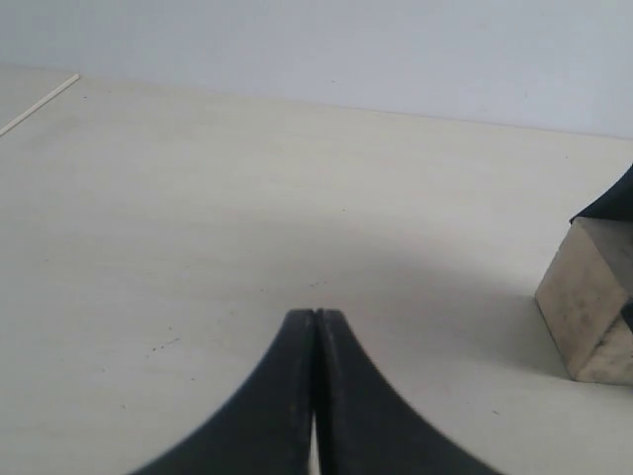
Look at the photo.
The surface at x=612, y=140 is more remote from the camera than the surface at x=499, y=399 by 0.331 m.
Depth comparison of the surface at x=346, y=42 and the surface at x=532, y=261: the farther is the surface at x=346, y=42.
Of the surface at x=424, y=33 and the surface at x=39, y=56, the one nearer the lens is the surface at x=424, y=33.
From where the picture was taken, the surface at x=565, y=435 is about 0.284 m away.
